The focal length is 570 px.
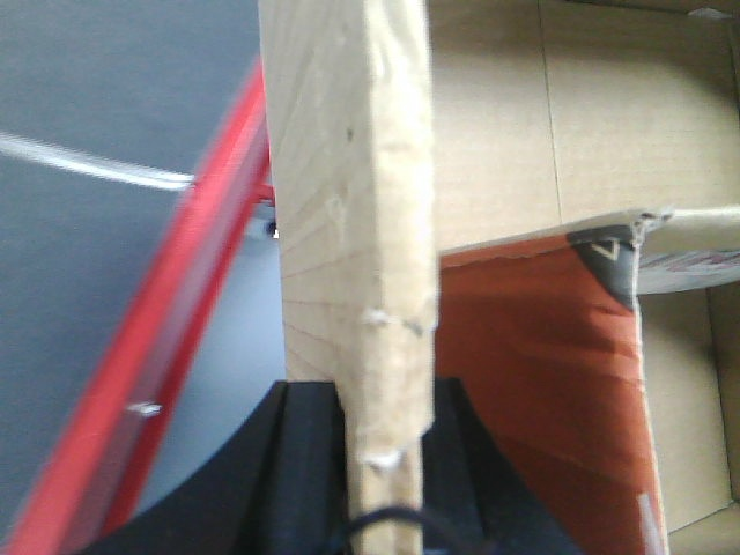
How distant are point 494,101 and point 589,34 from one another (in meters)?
0.078

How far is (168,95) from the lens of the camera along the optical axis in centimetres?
70.4

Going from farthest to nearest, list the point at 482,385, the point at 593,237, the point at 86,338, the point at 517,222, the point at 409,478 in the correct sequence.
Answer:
the point at 86,338 → the point at 517,222 → the point at 482,385 → the point at 593,237 → the point at 409,478

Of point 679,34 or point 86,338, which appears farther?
point 86,338

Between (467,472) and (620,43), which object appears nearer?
(467,472)

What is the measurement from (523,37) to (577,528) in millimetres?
259

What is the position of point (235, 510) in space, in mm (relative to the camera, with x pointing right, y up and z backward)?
(-15, -31, -70)

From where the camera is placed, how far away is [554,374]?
5.71 inches

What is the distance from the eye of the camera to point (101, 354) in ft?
1.699

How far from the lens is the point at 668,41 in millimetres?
346

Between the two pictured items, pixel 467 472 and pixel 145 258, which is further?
pixel 145 258

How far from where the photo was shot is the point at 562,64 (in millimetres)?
322

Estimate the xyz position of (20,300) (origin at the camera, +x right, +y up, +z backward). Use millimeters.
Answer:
(-310, -43, -530)

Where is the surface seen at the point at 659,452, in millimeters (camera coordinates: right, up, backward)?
(163, -108, -312)

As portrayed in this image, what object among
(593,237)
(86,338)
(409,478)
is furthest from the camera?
(86,338)

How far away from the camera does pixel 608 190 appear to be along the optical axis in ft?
1.044

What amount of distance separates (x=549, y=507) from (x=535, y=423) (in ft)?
0.069

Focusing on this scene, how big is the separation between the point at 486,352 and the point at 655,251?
0.056 metres

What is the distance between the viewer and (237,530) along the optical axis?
0.216ft

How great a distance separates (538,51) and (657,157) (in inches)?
3.67

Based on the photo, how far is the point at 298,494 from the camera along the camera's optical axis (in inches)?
3.04

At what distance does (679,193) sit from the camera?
33.5cm

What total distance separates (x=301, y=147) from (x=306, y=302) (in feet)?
0.119
